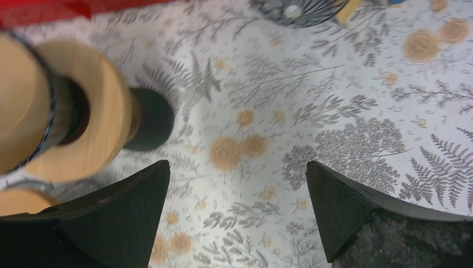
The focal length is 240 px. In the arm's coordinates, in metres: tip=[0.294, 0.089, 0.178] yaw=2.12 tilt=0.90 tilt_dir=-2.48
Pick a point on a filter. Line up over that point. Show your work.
Filter: pixel (17, 100)
Where the gripper would land: (257, 152)
Gap right in the picture: about -0.117 m
Gap up in the picture: about 0.038 m
Picture right, in the arm's axes = (cos(yaw), sin(yaw)) = (cos(2.12), sin(2.12)) = (-0.522, 0.853)
Picture up, in the arm's axes = (-sin(yaw), cos(yaw)) = (-0.853, -0.522)
Move = gap right * picture right + gap up * picture up = -0.117 * (-0.522, 0.853) + 0.038 * (-0.853, -0.522) = (0.029, -0.120) m
Target = tip + move = (0.294, 0.089) + (0.029, -0.120) = (0.323, -0.031) m
Length of the move = sqrt(0.029^2 + (-0.120)^2) = 0.123 m
Lined up to begin with (within 0.02 m)? 0.123 >= 0.02, so no
